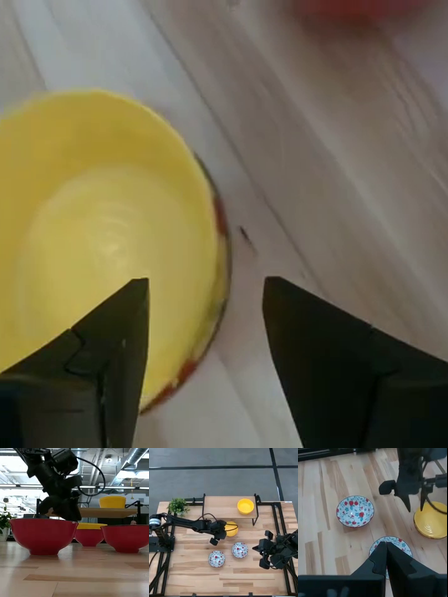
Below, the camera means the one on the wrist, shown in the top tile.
Question: Can you tell me the distance from the gripper's fingers to the yellow mini bowl at <65, 243>, in inches?
Answer: 3.9 inches.

